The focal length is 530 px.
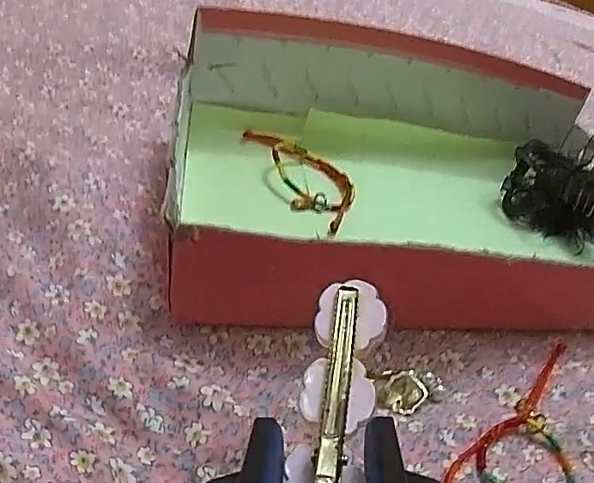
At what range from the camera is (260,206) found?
0.276 metres

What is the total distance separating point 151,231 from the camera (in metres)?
0.239

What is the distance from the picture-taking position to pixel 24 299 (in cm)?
20.0

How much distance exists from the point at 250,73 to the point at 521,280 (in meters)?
0.195

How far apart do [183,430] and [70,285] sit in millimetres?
80

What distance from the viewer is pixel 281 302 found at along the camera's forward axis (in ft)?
0.663

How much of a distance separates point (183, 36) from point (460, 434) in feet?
1.217

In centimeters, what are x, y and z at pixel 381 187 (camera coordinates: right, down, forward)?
(5.0, -3.2, 31.0)

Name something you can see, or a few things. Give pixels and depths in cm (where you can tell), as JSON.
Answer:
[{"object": "flower hair clip", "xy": [337, 413], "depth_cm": 10.9}, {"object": "red cord bracelet", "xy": [526, 456]}, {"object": "pink box", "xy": [415, 293], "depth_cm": 20.6}, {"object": "gold trinket", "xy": [406, 392], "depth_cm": 20.5}, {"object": "woven bracelet", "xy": [303, 177]}]

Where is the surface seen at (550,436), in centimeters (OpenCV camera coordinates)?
(10.7, 8.0, 19.3)

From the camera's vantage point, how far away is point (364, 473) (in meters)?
0.105

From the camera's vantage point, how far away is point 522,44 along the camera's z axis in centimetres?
53.2

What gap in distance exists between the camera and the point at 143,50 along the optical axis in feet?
1.257

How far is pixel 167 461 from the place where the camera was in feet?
0.548

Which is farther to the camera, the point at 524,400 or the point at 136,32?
the point at 136,32

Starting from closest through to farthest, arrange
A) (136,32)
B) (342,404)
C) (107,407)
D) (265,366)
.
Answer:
(342,404) → (107,407) → (265,366) → (136,32)

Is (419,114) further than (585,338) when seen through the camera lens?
Yes

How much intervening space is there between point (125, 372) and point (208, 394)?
3.3 centimetres
